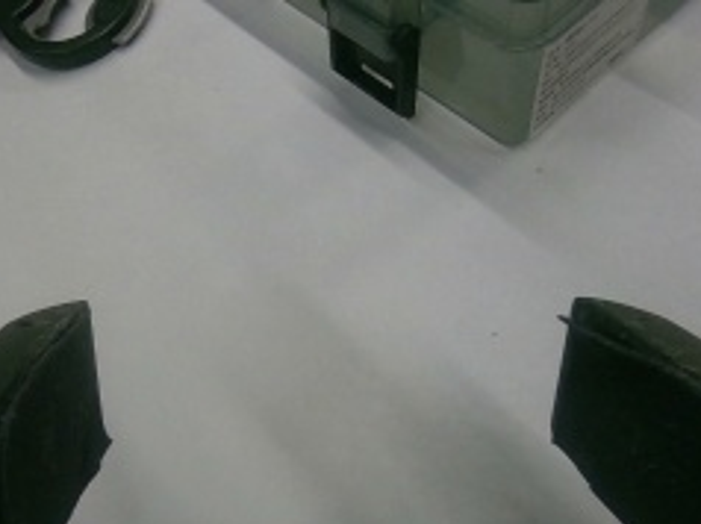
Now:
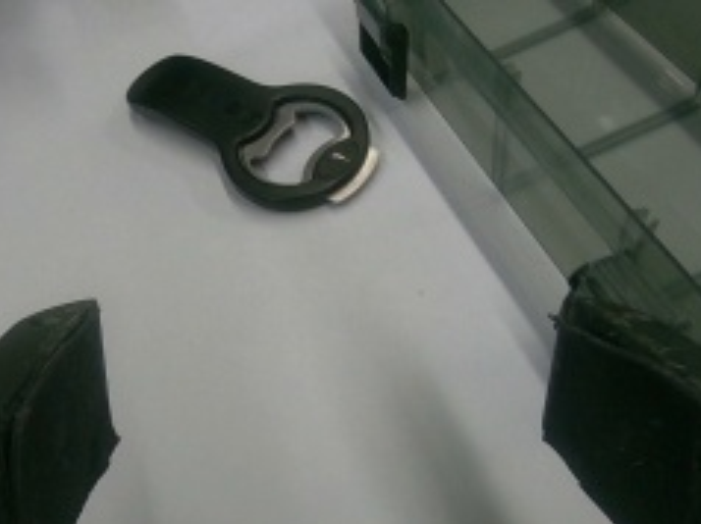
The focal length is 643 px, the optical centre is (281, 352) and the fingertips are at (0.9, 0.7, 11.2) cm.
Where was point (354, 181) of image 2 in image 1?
[134, 18]
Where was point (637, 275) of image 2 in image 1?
out of view
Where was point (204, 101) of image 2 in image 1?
out of view
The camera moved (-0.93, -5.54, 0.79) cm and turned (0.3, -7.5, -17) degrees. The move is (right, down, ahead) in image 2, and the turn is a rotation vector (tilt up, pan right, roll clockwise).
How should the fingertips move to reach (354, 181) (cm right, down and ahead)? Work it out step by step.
In image 1: (134, 18)
Lens distortion: small
With the camera's turn undone = (134, 18) rotated by (-0.3, 7.5, 17) degrees = (321, 10)
Shift in y = 10 - 181 = -171 px
Pixels from centre = 10 - 352 = -342 px
Depth = (focal length * move down - pixels from centre * move ahead) / shift = (643 * (-5.54) - (-342) * 0.79) / (-171) = (-3562.22 - (-270.18)) / (-171) = -3292.04 / (-171) = 19.3 cm
Right of the camera = (x - centre x) * depth / focal length = (354 - 281) * 19.3 / 643 = 2.2 cm
Down from the camera = (y - centre y) * depth / focal length = (181 - 352) * 19.3 / 643 = -5.1 cm
From the fingertips = (right, down, depth) - fingertips = (2.2, -5.1, 19.3) - (0.9, 0.7, 11.2) = (1.3, -5.8, 8.1) cm
Between the fingers? no
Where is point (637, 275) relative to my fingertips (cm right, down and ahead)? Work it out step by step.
In image 1: out of view, so can't triangulate
Depth: about 12.2 cm
Right of the camera = (x - centre x) * depth / focal length = (637 - 281) * 12.2 / 643 = 6.8 cm
Down from the camera = (y - centre y) * depth / focal length = (275 - 352) * 12.2 / 643 = -1.5 cm
From the fingertips = (right, down, depth) - fingertips = (6.8, -1.5, 12.2) - (0.9, 0.7, 11.2) = (5.9, -2.2, 1.0) cm
Between the fingers? no
